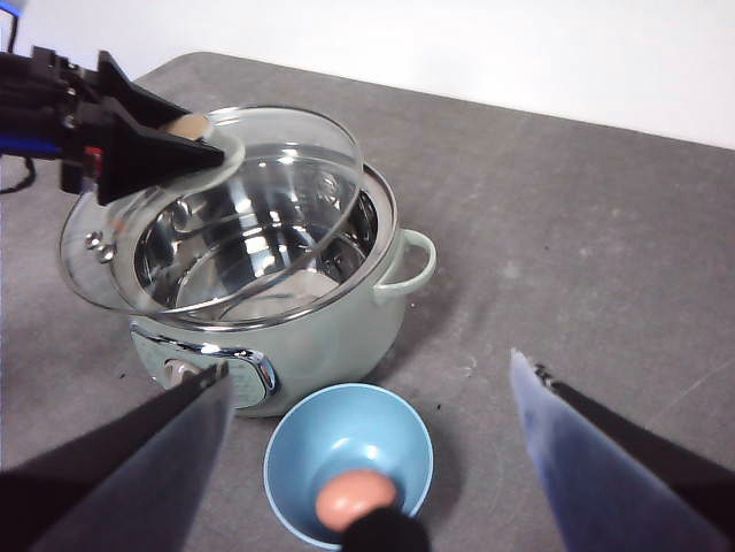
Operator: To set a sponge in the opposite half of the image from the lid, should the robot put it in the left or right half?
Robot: Right
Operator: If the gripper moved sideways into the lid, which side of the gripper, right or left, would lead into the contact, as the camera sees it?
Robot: Left
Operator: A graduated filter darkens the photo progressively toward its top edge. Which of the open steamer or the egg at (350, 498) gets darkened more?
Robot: The open steamer
